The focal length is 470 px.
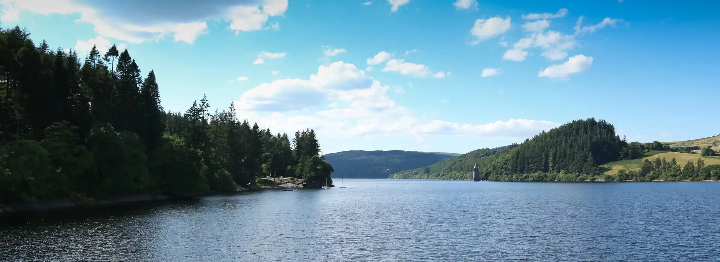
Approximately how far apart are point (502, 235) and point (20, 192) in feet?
260

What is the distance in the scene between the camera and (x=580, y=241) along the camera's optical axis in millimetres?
54312

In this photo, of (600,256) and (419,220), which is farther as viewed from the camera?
(419,220)

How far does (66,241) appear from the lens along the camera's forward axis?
167ft

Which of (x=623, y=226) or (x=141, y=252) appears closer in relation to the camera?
(x=141, y=252)

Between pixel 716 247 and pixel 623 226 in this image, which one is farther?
pixel 623 226

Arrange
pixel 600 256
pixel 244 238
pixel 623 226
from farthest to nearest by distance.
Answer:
1. pixel 623 226
2. pixel 244 238
3. pixel 600 256

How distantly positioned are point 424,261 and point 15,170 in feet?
233

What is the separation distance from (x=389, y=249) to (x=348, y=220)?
28.1 metres

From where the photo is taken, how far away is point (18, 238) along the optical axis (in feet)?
171

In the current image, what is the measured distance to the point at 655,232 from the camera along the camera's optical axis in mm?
60406

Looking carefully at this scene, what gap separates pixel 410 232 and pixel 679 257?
29603 millimetres

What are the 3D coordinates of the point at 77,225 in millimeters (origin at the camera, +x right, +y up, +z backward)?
(-39398, -13133, -64875)

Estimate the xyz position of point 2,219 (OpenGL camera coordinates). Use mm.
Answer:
(-54066, -13340, -70375)

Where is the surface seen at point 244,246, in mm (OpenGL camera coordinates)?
(-12661, -12661, -51156)

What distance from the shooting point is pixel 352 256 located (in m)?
45.7

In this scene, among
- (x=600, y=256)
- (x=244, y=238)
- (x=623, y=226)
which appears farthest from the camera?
(x=623, y=226)

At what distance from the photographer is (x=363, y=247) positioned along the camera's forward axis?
5050 cm

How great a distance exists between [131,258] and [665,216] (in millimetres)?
81279

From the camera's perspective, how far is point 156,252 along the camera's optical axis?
46.8 metres

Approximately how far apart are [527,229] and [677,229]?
19618mm

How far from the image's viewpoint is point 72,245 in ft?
161

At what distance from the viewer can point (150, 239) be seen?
54.3 m
